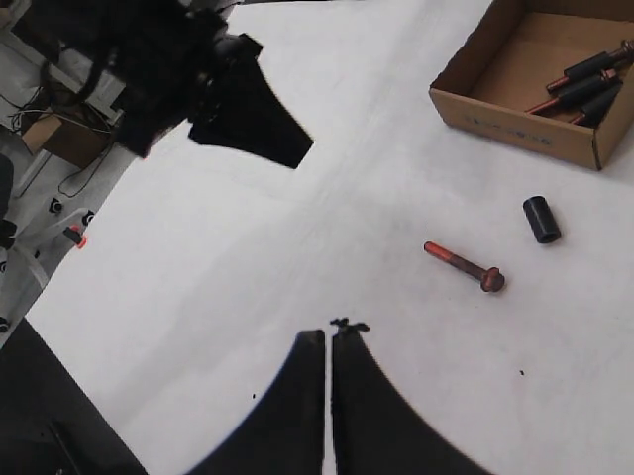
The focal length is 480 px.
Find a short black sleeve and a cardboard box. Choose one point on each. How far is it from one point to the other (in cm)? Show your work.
Short black sleeve: at (542, 220), depth: about 37.9 cm
Cardboard box: at (515, 124), depth: about 40.4 cm
Offset across the image: about 8.0 cm
Depth offset = 40.4 - 37.9 = 2.5 cm
Distance = sqrt(offset across the image^2 + depth offset^2) = sqrt(8.0^2 + 2.5^2) = 8.4 cm
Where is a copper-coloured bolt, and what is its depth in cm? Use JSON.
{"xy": [465, 267], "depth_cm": 39.5}
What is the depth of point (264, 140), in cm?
33.2
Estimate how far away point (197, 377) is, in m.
0.50
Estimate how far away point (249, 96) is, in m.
0.31
